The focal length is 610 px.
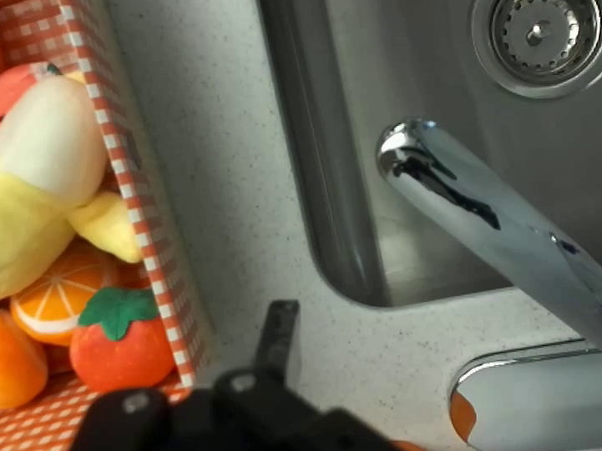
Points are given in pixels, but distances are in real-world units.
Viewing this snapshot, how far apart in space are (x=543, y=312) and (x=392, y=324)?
8.6cm

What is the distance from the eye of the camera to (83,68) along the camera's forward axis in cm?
25.6

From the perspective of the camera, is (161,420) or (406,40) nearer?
(161,420)

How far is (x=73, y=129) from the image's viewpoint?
0.908ft

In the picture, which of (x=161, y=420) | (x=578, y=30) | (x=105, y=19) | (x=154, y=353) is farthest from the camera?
(x=578, y=30)

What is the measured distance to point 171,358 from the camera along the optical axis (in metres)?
0.302

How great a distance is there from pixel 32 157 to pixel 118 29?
11.2 cm

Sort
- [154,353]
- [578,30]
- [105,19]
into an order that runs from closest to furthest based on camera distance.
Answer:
[154,353] → [105,19] → [578,30]

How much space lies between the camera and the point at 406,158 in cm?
19.6

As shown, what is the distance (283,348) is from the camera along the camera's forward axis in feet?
0.425

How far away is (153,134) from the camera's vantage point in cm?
35.9

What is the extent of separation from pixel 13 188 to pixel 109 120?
0.058 metres

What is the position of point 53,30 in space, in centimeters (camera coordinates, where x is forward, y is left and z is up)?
(35.0, 13.5, 10.7)

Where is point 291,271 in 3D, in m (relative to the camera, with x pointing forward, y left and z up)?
(0.357, 0.005, -0.027)

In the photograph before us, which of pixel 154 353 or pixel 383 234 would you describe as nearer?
pixel 154 353

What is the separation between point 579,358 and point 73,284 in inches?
10.75

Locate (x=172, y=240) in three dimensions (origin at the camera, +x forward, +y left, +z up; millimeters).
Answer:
(317, 65, -8)

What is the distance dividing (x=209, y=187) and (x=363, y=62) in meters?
0.189

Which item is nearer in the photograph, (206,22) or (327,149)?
(206,22)

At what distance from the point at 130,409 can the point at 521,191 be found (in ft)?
1.401

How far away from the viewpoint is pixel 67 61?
350 millimetres

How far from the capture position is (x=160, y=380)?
12.06 inches

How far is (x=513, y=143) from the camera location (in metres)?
0.476
